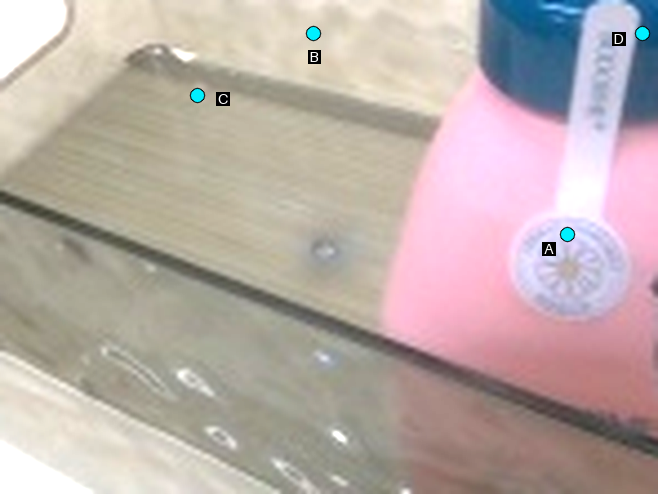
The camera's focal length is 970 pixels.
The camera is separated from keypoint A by 0.15 m.
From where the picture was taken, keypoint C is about 0.36 m away.
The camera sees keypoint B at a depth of 0.34 m.
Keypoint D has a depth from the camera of 0.14 m.
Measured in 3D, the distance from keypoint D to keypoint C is 0.24 m.
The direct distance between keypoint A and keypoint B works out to 0.21 m.
